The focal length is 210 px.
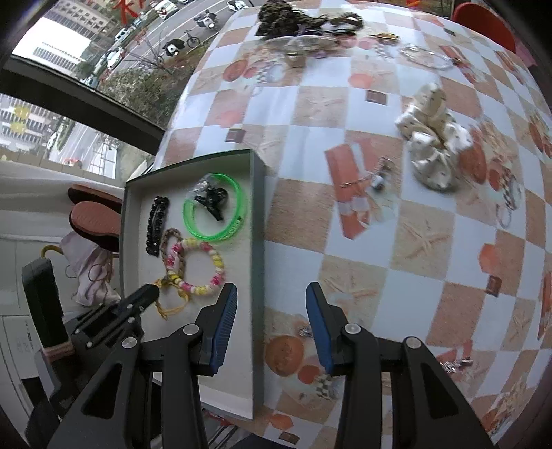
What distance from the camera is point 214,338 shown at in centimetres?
7.4

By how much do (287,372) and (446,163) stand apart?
26.6 cm

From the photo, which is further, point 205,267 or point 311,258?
point 205,267

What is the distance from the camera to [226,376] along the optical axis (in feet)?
0.707

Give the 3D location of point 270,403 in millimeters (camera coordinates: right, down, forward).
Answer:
(-1, 203, 197)

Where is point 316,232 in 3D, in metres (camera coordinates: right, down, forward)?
(0.044, -0.003, 0.199)

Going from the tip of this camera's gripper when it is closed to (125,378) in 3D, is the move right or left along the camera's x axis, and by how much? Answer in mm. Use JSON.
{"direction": "left", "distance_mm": 49}

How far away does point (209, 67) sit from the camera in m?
0.275

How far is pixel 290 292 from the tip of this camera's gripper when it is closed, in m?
0.078

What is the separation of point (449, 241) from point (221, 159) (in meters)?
0.248

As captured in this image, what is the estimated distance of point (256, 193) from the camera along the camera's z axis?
0.648 ft

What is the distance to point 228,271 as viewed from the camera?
223mm

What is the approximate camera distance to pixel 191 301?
235 millimetres

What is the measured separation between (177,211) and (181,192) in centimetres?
2.5

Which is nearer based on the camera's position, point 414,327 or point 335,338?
point 335,338

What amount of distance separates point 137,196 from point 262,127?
0.688 ft

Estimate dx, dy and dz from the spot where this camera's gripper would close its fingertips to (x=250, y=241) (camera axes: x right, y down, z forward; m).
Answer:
(-0.019, -0.032, 0.054)

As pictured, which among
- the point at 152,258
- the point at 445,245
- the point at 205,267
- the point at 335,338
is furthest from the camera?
the point at 152,258

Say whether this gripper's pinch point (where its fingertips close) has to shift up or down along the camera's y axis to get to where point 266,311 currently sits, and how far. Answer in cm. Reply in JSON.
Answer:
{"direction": "down", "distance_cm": 4.2}

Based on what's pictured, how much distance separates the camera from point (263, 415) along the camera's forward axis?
7.78 inches

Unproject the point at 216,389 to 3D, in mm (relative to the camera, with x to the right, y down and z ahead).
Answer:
(-72, 202, 220)

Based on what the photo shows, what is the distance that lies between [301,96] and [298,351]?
0.949ft

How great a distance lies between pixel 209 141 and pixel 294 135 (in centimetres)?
11.3

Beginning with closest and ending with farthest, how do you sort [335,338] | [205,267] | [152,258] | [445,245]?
[335,338] < [445,245] < [205,267] < [152,258]

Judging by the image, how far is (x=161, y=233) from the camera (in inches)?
10.24

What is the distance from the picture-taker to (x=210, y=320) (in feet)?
0.277

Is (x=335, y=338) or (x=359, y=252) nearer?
(x=335, y=338)
